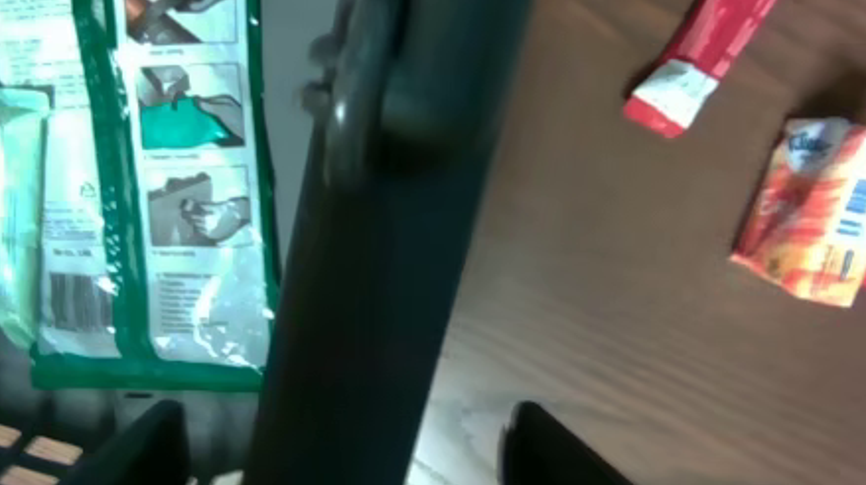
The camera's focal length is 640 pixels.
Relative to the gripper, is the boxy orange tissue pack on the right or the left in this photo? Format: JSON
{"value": "right"}

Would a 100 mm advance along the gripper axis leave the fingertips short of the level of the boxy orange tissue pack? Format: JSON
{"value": true}

